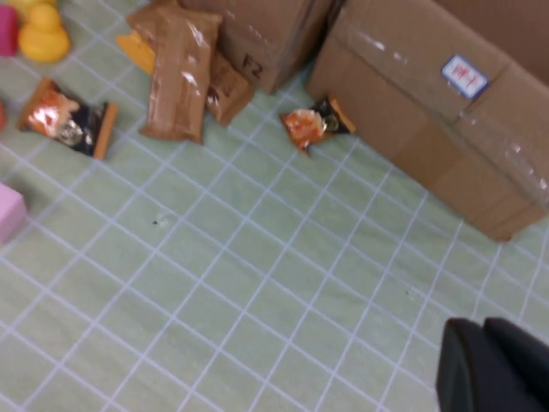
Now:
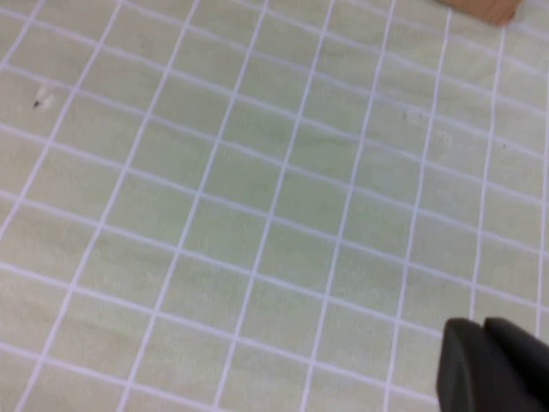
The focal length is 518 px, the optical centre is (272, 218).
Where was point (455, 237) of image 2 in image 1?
[421, 396]
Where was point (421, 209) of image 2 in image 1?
[401, 367]
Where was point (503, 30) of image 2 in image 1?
[501, 246]
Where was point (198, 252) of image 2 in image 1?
[232, 355]
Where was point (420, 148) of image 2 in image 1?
[412, 320]
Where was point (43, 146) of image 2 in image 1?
[151, 252]
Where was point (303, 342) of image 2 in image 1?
out of view
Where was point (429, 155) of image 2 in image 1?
[418, 328]
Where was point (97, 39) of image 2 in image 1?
[205, 187]
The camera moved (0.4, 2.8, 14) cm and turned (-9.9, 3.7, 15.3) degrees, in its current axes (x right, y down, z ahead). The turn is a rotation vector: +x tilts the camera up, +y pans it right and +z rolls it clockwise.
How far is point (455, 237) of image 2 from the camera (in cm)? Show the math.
Same point in image 1: (421, 396)
Lens distortion: small
With the camera's turn undone = (421, 396) rotated by (9.9, -3.7, -15.3) degrees = (409, 261)
Disparity in x = 409 - 455 = -46 px
Pixels from centre = 409 - 272 = 137 px
Depth = (focal length · move right - pixels from centre · move ahead) / disparity = (518 · 0.4 - 137 · 14) / (-46) = (207.2 - 1918) / (-46) = -1710.8 / (-46) = 37.2 cm
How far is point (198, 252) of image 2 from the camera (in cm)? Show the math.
Same point in image 1: (232, 355)
Lens distortion: small
With the camera's turn undone = (232, 355) rotated by (9.9, -3.7, -15.3) degrees = (225, 274)
Disparity in x = 225 - 198 = 27 px
Pixels from centre = 225 - 272 = -47 px
Depth = (focal length · move right - pixels from centre · move ahead) / disparity = (518 · 0.4 - (-47) · 14) / 27 = (207.2 - (-658)) / 27 = 865.2 / 27 = 32.0 cm
